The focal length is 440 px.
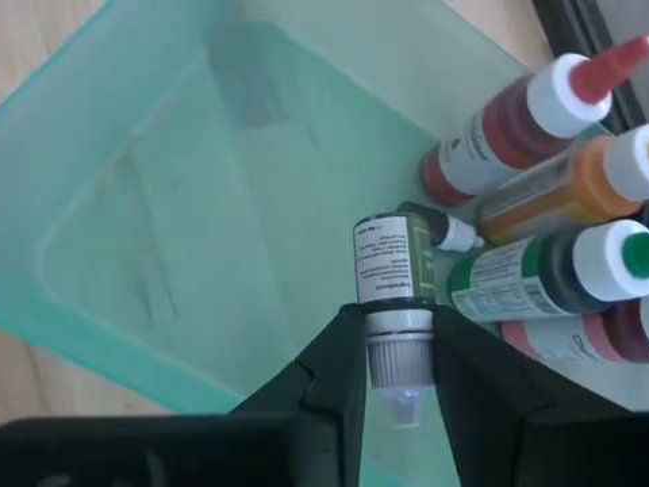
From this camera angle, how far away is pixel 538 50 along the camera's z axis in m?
0.285

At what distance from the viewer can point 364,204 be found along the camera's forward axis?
0.738 feet

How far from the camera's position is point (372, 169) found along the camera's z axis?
0.757 ft

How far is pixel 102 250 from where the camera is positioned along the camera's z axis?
0.618 ft

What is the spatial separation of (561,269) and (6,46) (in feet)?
0.804

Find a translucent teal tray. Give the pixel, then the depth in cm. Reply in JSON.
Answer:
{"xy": [153, 203], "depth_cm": 19.8}

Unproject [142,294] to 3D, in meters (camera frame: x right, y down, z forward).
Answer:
(-0.076, 0.021, 0.189)

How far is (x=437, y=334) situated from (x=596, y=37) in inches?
11.11

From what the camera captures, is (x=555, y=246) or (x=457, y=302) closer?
(x=555, y=246)

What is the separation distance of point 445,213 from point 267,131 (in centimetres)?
10.3

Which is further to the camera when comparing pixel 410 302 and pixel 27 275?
pixel 27 275

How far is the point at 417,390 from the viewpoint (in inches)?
3.89

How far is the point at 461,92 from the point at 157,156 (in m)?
0.154

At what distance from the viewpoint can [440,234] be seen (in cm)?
21.4

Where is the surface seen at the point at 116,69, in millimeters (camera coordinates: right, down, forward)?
(-94, -79, 206)

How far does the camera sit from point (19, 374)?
0.172m

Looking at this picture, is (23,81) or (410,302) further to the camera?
(23,81)

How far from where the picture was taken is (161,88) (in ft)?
0.688
